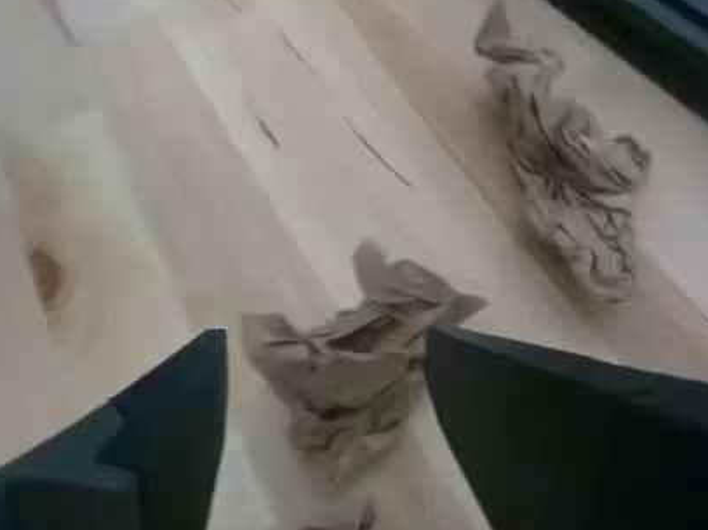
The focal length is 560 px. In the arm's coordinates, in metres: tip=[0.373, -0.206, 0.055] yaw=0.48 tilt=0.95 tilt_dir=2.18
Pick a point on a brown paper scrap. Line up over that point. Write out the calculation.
Brown paper scrap: pixel (355, 362)
Going straight down, the gripper lands at: (345, 425)
Offset right in the picture ~ 0.005 m
Offset up in the picture ~ 0.011 m
Picture right, in the arm's axes = (cos(yaw), sin(yaw)) = (cos(0.48), sin(0.48)) = (0.887, 0.462)
Picture up, in the arm's axes = (-sin(yaw), cos(yaw)) = (-0.462, 0.887)
Move = offset right * picture right + offset up * picture up = 0.005 * (0.887, 0.462) + 0.011 * (-0.462, 0.887) = (-0.001, 0.012) m
Target = tip + move = (0.373, -0.206) + (-0.001, 0.012) = (0.372, -0.194) m
Length of the move = sqrt((-0.001)**2 + 0.012**2) = 0.012 m
Lined up before the move (within 0.02 m)? 0.012 < 0.02, so yes
